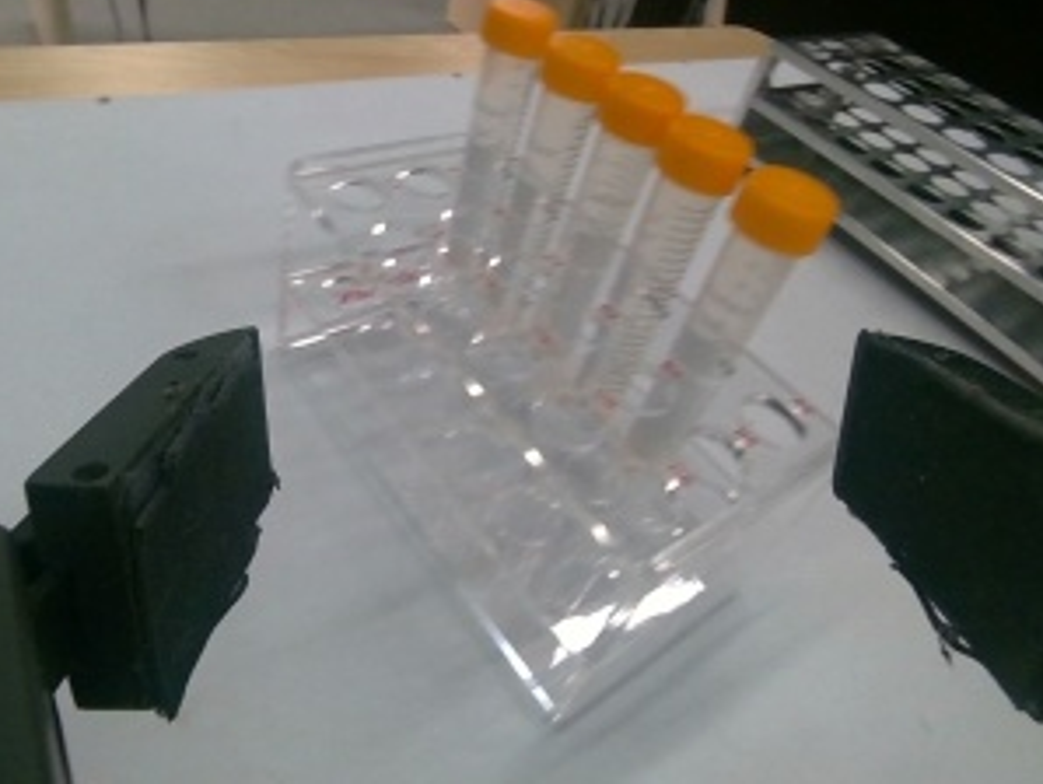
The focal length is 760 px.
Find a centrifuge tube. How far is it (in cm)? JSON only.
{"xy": [789, 208], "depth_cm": 16.0}
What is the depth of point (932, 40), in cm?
114.9
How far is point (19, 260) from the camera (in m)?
0.27
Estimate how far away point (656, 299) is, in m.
0.20
